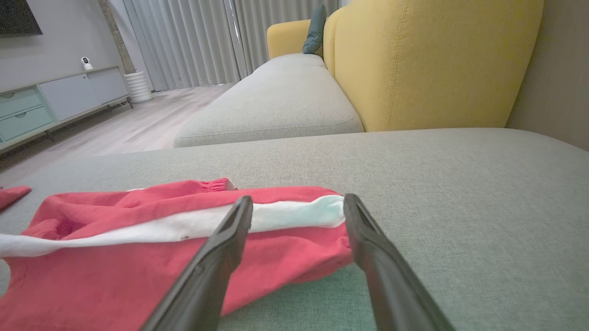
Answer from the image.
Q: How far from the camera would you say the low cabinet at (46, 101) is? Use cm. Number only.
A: 180.8
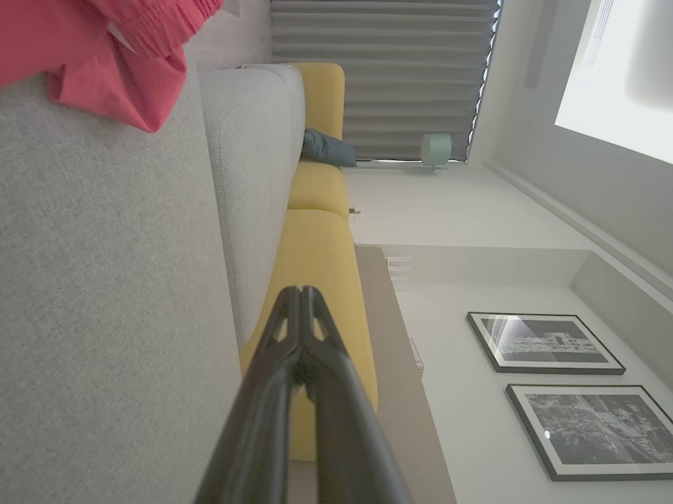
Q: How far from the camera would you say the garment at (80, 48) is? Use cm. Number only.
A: 13.3
